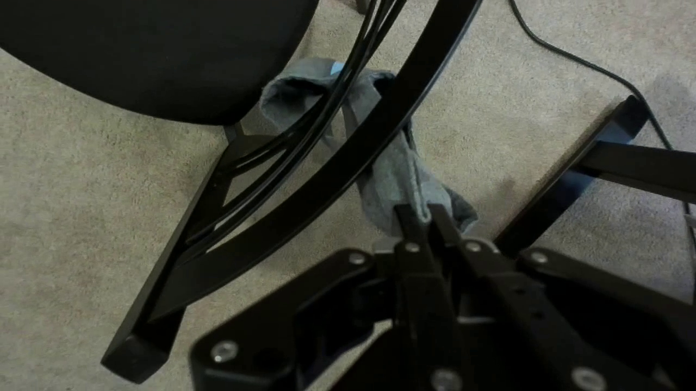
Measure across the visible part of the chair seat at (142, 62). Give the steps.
Physical size ~ 36.5 cm
Edges: (24, 62), (286, 62)
Size in the image = 286 - 24 = 262 px
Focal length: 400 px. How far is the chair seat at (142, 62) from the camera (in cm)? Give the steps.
Depth = focal length * physical size / size in the image = 400 * 36.5 / 262 = 55.7 cm
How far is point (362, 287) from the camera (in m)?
0.118
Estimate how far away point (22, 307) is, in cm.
114.7
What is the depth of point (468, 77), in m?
1.039
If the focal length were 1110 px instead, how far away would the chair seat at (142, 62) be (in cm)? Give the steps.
Depth = focal length * physical size / size in the image = 1110 * 36.5 / 262 = 154.6 cm
